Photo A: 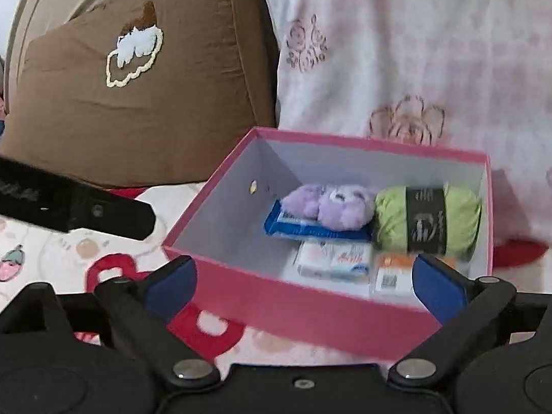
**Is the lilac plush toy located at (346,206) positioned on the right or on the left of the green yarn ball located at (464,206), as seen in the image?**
left

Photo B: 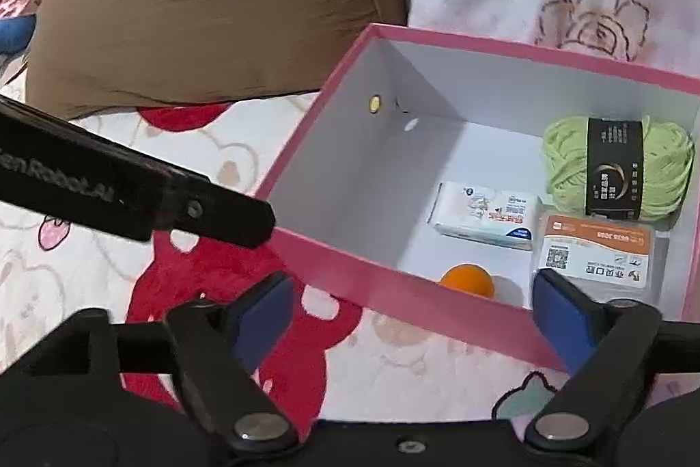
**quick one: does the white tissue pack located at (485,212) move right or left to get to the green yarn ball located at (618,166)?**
right

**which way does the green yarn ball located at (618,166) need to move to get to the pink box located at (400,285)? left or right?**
left

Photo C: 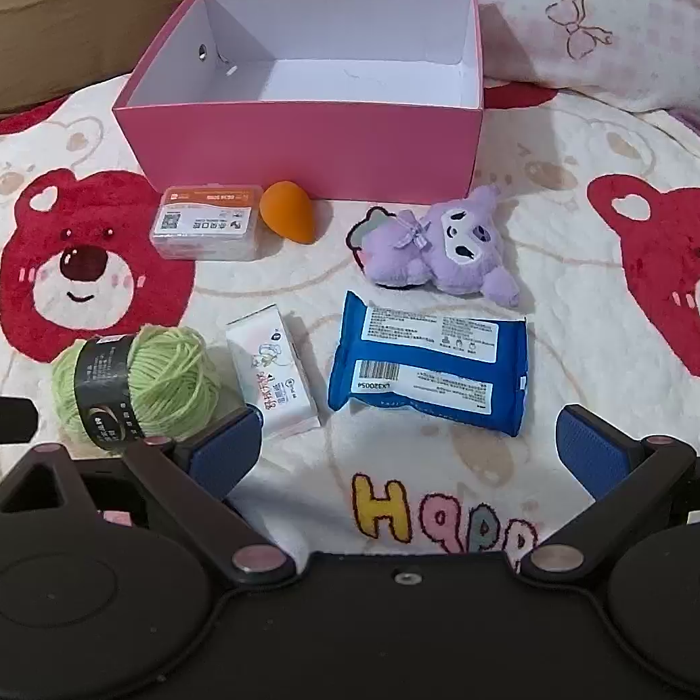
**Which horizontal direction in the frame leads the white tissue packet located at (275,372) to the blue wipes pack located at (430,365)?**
right

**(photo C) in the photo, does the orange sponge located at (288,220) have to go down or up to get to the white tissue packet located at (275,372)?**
down

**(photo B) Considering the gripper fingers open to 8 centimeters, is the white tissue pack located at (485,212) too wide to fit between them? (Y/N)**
N

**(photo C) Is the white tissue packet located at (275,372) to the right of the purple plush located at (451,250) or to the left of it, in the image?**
left

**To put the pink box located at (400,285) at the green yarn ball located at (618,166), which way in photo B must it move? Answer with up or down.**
up

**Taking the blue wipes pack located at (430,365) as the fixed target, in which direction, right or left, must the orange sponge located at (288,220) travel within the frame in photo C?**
right

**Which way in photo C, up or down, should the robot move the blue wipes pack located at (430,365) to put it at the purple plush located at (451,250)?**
up

